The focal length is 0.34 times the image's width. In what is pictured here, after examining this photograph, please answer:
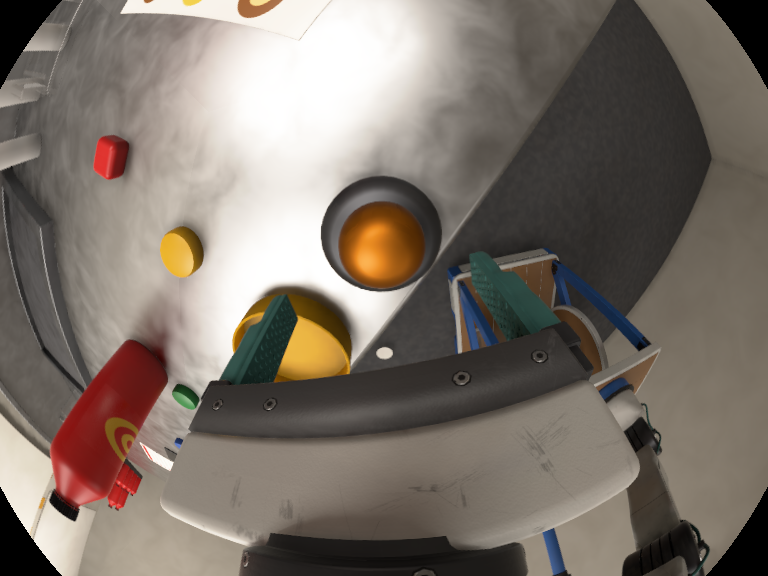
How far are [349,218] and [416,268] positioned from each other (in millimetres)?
69

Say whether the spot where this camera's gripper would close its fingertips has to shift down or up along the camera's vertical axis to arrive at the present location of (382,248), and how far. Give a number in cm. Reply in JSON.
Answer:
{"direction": "up", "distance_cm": 3.0}

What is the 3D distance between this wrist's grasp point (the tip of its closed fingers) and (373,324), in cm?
16.1

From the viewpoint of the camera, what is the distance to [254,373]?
101 millimetres

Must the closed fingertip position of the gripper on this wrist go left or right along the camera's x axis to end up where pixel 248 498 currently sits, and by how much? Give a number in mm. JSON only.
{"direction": "left", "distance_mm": 25}

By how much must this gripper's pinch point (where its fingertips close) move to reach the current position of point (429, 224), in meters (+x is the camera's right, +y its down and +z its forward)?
(0.044, -0.056, 0.071)

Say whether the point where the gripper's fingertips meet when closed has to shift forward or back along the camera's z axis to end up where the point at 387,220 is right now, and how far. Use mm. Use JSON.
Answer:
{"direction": "forward", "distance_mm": 39}

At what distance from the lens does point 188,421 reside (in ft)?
1.484

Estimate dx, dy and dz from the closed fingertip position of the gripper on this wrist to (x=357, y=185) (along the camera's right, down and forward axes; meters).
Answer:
(-0.020, -0.089, 0.059)

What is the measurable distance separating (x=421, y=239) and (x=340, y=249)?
2.61 inches

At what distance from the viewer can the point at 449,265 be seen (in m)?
1.217

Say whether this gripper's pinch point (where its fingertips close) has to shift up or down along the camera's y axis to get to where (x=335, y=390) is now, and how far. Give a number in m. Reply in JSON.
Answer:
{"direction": "down", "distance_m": 0.026}

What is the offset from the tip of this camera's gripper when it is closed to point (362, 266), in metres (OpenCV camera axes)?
(-0.014, -0.017, 0.052)

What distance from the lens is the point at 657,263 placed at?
1.222 metres

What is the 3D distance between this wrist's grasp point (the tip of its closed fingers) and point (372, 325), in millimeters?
162

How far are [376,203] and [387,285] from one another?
0.226 feet

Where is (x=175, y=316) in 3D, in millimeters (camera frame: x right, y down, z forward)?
(-309, 42, 298)

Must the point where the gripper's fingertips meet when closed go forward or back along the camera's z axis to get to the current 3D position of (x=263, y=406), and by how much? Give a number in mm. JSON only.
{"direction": "back", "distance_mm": 92}

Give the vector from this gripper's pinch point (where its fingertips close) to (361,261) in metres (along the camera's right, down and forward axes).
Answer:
(-0.014, -0.021, 0.050)

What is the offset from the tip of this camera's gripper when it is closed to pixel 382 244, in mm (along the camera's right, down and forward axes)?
(2, -33, 43)
